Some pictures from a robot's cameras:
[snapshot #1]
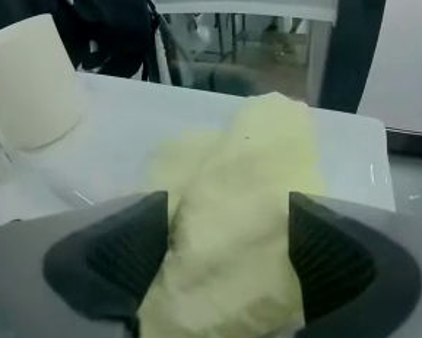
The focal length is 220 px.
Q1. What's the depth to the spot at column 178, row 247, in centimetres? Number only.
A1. 11.3

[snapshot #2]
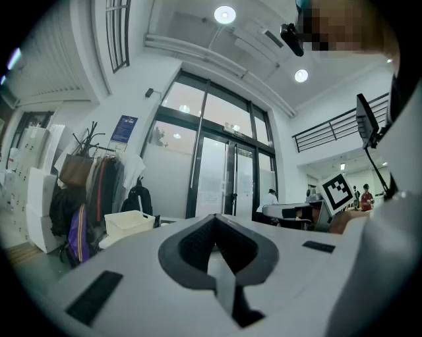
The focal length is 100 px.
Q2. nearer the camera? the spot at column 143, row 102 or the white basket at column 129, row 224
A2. white basket at column 129, row 224

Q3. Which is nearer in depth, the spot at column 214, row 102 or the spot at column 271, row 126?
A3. spot at column 214, row 102

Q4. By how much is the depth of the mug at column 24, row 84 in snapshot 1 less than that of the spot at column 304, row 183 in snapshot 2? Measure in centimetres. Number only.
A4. 311.4

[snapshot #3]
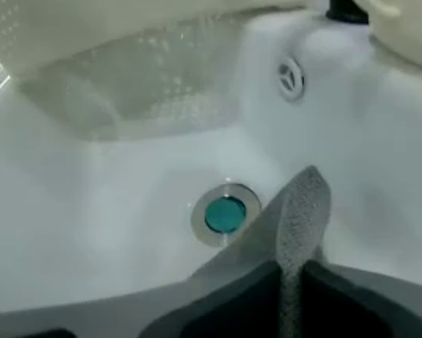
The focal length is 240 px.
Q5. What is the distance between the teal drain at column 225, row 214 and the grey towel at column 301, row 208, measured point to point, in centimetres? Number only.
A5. 9.5

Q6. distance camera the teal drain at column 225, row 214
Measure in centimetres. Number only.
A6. 20.4

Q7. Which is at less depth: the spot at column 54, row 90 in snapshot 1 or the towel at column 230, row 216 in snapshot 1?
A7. towel at column 230, row 216 in snapshot 1

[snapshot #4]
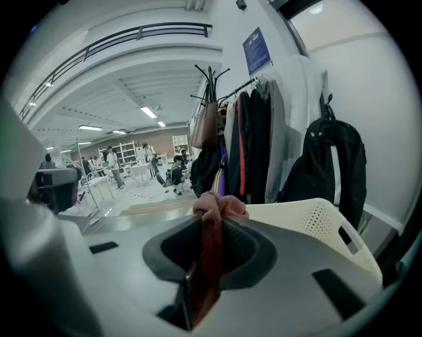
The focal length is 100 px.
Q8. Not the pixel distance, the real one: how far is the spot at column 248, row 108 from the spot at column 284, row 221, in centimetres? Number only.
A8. 55.6

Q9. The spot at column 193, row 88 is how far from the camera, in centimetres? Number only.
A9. 228.0

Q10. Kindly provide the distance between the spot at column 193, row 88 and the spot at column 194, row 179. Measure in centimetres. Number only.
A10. 266.7

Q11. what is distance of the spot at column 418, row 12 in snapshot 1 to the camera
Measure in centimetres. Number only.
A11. 45.0

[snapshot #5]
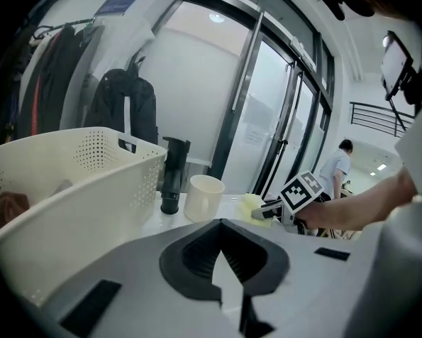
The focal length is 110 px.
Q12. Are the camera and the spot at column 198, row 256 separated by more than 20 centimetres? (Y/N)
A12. N

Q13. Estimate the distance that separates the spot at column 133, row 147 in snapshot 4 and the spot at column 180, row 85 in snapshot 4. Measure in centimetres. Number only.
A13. 354.8

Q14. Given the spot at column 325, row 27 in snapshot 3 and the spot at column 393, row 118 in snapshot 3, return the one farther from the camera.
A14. spot at column 325, row 27 in snapshot 3

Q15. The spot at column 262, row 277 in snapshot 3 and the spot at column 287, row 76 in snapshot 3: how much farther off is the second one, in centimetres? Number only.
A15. 6.8

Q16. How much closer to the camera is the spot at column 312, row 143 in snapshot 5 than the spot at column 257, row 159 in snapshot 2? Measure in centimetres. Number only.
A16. 87.6

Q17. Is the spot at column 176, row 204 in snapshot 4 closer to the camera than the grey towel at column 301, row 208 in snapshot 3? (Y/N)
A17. N

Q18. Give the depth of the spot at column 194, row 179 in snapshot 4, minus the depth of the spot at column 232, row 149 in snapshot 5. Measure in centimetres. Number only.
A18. -24.3

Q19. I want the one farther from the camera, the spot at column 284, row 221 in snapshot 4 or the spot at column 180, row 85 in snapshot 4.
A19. spot at column 180, row 85 in snapshot 4

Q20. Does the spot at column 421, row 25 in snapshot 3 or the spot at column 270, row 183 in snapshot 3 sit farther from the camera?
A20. spot at column 270, row 183 in snapshot 3

